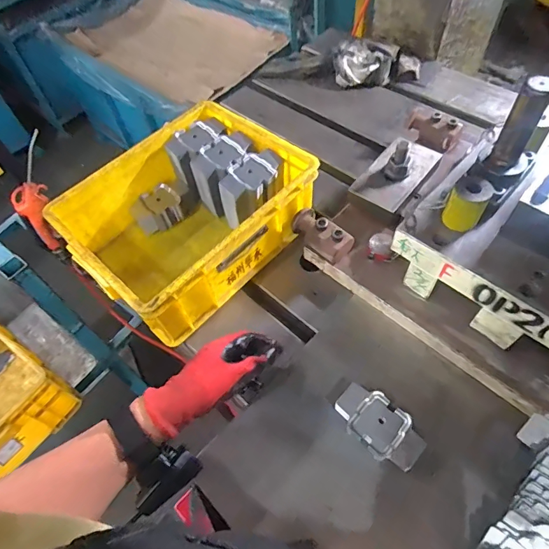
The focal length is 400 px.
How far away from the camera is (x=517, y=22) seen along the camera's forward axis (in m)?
1.605

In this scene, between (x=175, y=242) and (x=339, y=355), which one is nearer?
(x=339, y=355)

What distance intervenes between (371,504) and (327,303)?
26.1 cm

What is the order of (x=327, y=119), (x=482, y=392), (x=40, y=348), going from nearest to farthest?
1. (x=482, y=392)
2. (x=327, y=119)
3. (x=40, y=348)

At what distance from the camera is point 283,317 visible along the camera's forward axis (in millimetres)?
595

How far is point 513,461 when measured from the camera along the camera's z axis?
0.476 m

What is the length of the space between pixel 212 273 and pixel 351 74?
65.0 cm

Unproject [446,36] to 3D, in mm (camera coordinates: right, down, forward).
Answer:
(414, -574, 968)

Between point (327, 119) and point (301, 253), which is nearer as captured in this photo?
point (301, 253)

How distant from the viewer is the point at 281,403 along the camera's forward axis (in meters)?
0.536

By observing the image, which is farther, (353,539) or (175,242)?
(175,242)

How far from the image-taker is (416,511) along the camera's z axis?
465 millimetres

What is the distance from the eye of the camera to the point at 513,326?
487mm

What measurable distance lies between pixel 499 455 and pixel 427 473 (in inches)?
3.38

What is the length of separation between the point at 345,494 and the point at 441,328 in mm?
249

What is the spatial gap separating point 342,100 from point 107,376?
962 millimetres

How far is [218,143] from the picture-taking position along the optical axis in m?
0.675

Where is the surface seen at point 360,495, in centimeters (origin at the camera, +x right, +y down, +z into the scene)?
(9.9, 25.6, 47.6)

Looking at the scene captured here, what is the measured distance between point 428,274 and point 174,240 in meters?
0.420

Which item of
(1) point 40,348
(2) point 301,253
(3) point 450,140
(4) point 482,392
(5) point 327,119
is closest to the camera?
(4) point 482,392

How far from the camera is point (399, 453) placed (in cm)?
47.6

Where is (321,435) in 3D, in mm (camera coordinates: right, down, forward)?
(58, 201, 508)

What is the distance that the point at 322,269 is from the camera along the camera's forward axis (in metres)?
0.639
